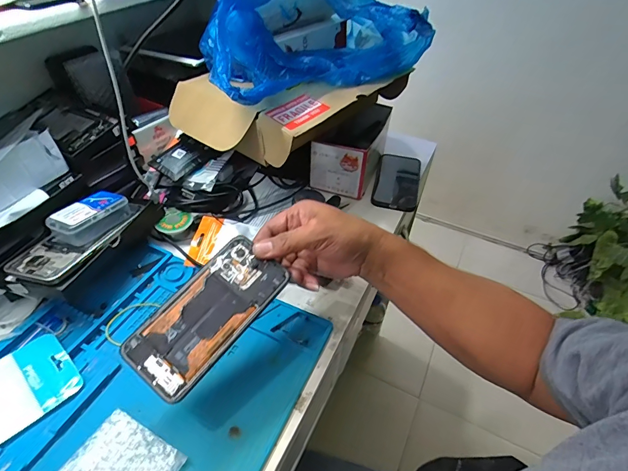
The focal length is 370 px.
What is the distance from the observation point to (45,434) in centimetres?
34.3

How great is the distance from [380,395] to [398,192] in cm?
117.3

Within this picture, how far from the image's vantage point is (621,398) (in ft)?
0.871

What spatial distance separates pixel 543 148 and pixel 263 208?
3.575ft

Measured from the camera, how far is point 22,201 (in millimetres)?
460

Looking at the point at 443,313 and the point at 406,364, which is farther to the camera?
the point at 406,364

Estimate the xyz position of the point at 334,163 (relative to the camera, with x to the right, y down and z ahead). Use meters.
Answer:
(0.033, -0.116, 0.606)

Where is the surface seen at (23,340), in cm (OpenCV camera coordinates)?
(-32.1, 11.6, 40.6)

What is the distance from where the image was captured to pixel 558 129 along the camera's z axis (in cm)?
116.2

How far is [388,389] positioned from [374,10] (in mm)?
1042

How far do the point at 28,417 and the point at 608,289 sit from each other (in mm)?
1713

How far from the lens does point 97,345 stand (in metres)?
0.415

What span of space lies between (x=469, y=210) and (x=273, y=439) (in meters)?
1.449

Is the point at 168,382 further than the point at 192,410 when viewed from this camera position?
No

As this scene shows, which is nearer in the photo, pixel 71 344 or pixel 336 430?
pixel 71 344

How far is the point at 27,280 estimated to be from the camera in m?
0.401

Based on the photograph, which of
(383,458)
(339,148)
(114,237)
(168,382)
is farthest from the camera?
(383,458)

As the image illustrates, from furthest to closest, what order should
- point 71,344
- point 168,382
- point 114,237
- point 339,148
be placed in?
1. point 339,148
2. point 114,237
3. point 71,344
4. point 168,382

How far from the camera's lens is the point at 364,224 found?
15.47 inches

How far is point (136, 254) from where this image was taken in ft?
1.706

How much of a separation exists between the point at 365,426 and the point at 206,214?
908mm

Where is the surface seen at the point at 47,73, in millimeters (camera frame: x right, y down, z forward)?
(-437, -265, 610)

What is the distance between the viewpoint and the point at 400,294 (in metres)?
0.406
